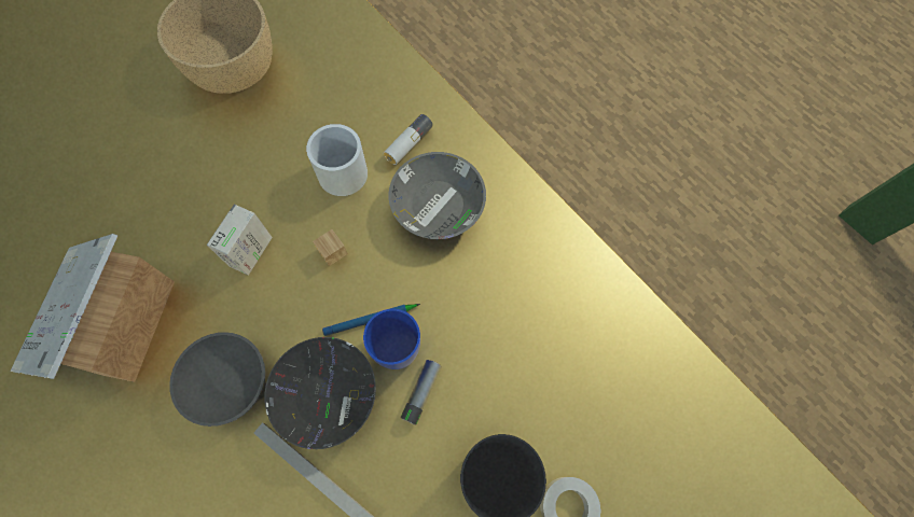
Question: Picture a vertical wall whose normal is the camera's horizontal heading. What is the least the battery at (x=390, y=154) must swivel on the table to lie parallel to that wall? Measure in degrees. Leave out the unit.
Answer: 52

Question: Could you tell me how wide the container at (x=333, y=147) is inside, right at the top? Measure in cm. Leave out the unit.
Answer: 5

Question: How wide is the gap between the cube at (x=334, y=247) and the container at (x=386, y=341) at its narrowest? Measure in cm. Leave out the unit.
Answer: 9

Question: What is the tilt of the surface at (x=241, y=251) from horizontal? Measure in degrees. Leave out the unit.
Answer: 90

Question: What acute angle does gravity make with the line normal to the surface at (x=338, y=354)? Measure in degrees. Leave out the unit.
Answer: 57

